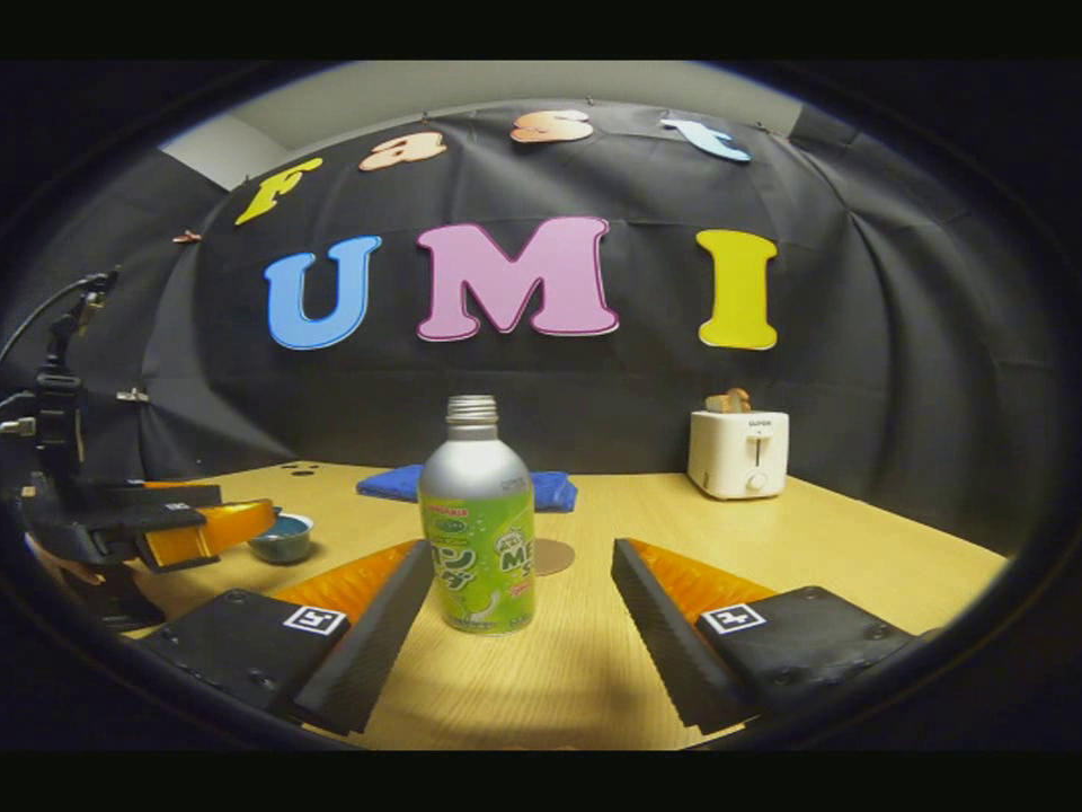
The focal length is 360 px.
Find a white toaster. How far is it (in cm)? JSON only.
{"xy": [738, 441], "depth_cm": 44.5}
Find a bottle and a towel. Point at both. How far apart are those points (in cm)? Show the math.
Bottle: pixel (472, 494), depth ~ 18.0 cm
Towel: pixel (392, 486), depth ~ 56.0 cm
Gap across the image ~ 21.0 cm
Depth gap = 56.0 - 18.0 = 38.0 cm
Total distance = sqrt(gap across the image**2 + depth gap**2) = sqrt(21.0**2 + 38.0**2) = 43.4 cm
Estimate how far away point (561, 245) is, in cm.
57.8
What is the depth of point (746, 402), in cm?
51.4
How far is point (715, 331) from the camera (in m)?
0.583
